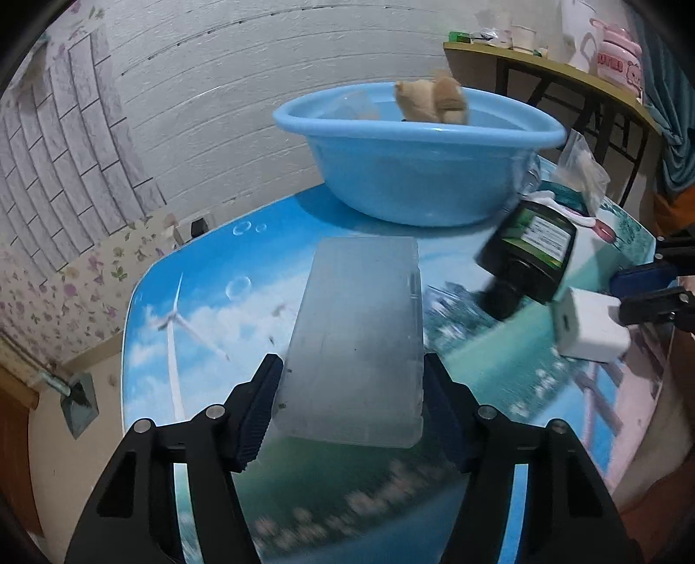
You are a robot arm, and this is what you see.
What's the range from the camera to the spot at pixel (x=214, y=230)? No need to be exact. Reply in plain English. Relative to the camera, the spot at pixel (x=214, y=230) sits at a depth of 25 cm.
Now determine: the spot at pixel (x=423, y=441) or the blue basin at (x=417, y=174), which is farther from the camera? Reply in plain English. Of the spot at pixel (x=423, y=441) and the blue basin at (x=417, y=174), the one sitting further away is the blue basin at (x=417, y=174).
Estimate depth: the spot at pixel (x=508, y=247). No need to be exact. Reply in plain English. Measured from the camera, the spot at pixel (x=508, y=247) is 15 cm away.
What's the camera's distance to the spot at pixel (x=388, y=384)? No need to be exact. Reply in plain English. From the lens, the spot at pixel (x=388, y=384) is about 10 cm away.
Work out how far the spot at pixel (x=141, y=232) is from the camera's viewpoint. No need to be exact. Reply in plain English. Looking through the camera, the spot at pixel (x=141, y=232) is about 58 cm away.
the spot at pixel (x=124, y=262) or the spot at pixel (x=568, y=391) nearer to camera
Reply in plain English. In this photo, of the spot at pixel (x=124, y=262) and the spot at pixel (x=568, y=391), the one closer to the camera is the spot at pixel (x=568, y=391).
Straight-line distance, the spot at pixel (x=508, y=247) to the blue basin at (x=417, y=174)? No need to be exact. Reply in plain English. The segment joining the spot at pixel (x=508, y=247) and the blue basin at (x=417, y=174) has a length of 7 cm.
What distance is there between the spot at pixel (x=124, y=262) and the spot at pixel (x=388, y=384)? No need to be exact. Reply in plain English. The distance from the spot at pixel (x=124, y=262) to the spot at pixel (x=388, y=384) is 88 cm.
